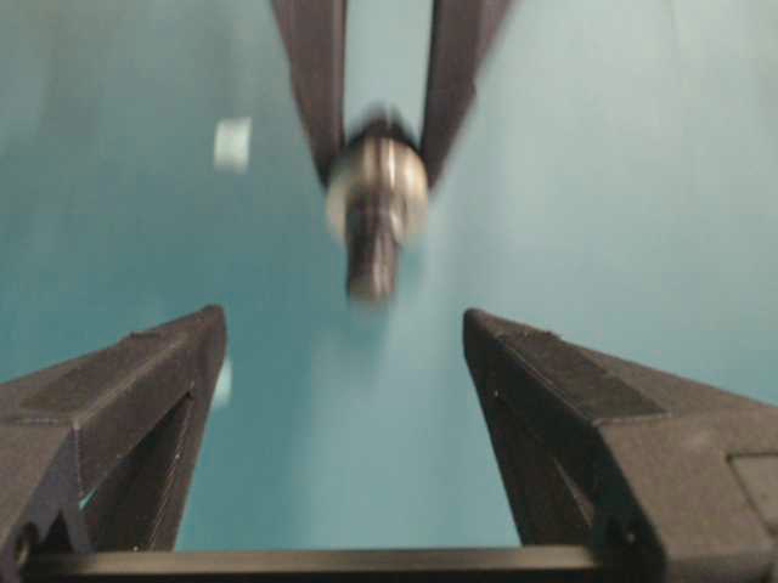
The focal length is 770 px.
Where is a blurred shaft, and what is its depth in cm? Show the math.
Position in the image: (376, 230)
Endpoints: (328, 187), (418, 225)
Apparent size = √((418 − 328)² + (225 − 187)²) = 98 px
Actual size ≈ 2.3 cm
Depth = focal length × actual size ÷ apparent size = 770 × 2.3 ÷ 98 = 18.1 cm
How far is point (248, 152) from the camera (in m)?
0.285
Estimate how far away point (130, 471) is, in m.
0.119
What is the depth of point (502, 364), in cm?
12.1
